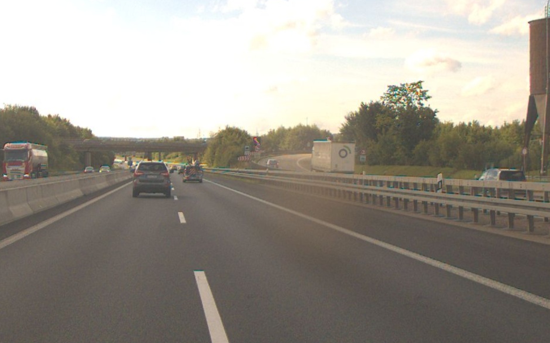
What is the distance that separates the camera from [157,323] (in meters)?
9.19

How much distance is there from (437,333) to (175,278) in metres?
4.90

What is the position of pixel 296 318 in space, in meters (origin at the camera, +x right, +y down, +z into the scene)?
(0.22, 1.43, 9.74)

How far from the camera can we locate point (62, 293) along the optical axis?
11.2 m

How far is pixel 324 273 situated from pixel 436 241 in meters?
6.86

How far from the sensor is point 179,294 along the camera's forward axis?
11.3m

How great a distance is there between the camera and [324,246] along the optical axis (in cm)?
1846

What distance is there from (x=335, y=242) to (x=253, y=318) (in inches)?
383

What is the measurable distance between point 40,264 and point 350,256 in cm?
523

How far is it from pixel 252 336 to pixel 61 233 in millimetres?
12928

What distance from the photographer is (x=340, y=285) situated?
1225 cm

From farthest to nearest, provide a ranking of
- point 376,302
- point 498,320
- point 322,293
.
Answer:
1. point 322,293
2. point 376,302
3. point 498,320

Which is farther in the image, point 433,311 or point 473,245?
point 473,245

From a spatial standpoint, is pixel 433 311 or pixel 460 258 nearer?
pixel 433 311

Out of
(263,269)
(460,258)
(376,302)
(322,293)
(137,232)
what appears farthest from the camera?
(137,232)

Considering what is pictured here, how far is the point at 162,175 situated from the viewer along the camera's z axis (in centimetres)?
4403

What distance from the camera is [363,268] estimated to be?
14456mm

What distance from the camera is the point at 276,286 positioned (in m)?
12.1

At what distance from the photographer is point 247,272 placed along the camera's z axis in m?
13.6

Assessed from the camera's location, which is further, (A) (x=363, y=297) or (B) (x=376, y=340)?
(A) (x=363, y=297)

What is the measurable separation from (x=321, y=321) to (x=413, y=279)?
386cm

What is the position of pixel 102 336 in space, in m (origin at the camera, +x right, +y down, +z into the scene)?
(-1.56, 1.42, 8.48)

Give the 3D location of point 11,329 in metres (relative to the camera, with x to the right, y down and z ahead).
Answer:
(-2.44, 1.40, 8.66)
